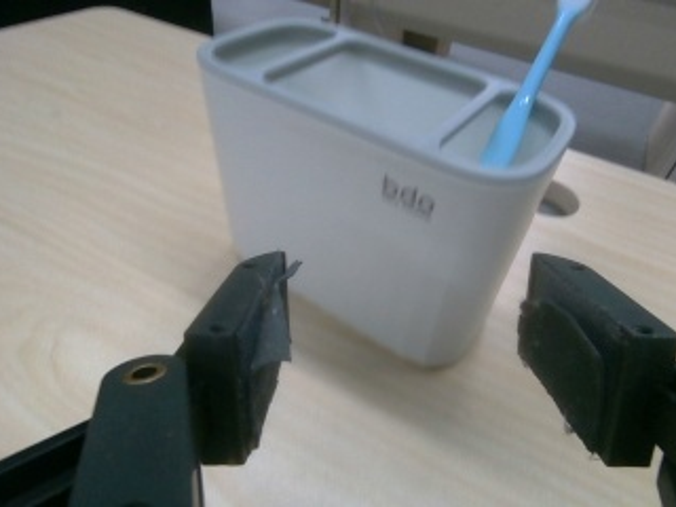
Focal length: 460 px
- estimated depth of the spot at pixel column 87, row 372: 20.9 centimetres
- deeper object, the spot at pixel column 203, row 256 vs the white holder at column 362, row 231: the spot at pixel column 203, row 256
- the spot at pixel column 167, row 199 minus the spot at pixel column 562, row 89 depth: -167.5 centimetres
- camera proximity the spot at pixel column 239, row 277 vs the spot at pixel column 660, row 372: the spot at pixel column 660, row 372
